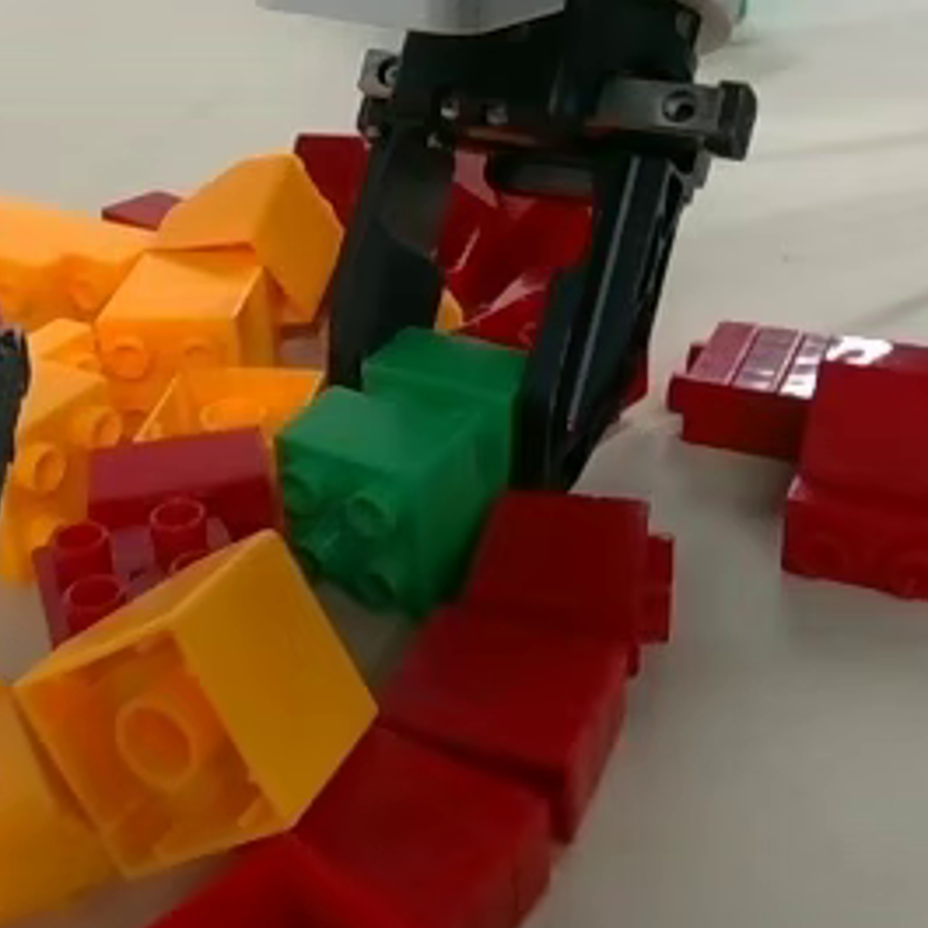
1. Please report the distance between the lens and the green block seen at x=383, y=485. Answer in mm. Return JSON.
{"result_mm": 227}
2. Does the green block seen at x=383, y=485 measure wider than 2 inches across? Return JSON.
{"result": false}
